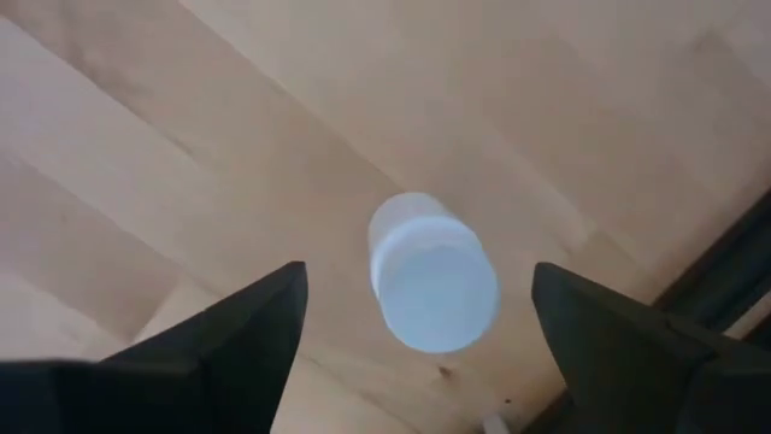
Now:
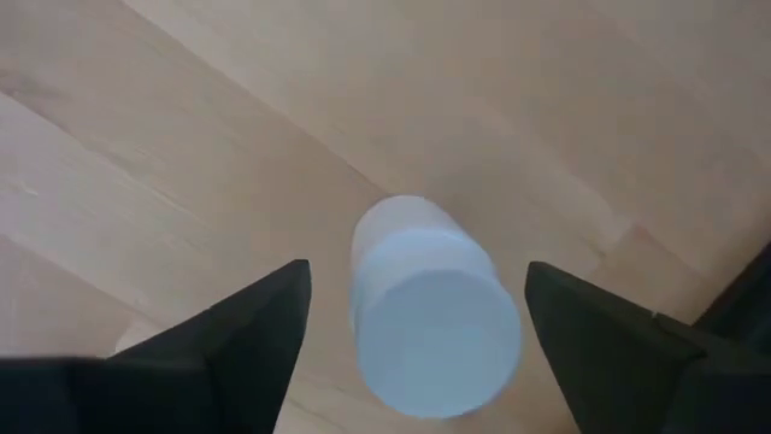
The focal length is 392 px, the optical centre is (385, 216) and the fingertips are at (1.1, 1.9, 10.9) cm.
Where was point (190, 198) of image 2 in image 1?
[238, 182]
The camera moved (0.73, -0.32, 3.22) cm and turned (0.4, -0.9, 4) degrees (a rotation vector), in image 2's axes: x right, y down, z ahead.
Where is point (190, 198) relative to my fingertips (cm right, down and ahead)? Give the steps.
In image 1: (238, 182)
Lens distortion: small
Without the rotation = (238, 182) rotated by (-0.4, 0.9, -4) degrees = (243, 195)
Disparity in x = 243 − 190 = 53 px
Pixels from centre = 243 − 385 = -142 px
Depth = (focal length × move right − pixels from centre × move ahead) ÷ disparity = (392 × 0.73 − (-142) × 3.22) ÷ 53 = (286.16 − (-457.24)) ÷ 53 = 743.4 ÷ 53 = 14.0 cm
Right of the camera = (x − centre x) × depth ÷ focal length = (190 − 385) × 14.0 ÷ 392 = -7.0 cm
Down from the camera = (y − centre y) × depth ÷ focal length = (198 − 216) × 14.0 ÷ 392 = -0.6 cm
Offset = (right, down, depth) − fingertips = (-7.0, -0.6, 14.0) − (1.1, 1.9, 10.9) = (-8.1, -2.5, 3.1) cm
If I closed now, would that point be between the fingertips? no
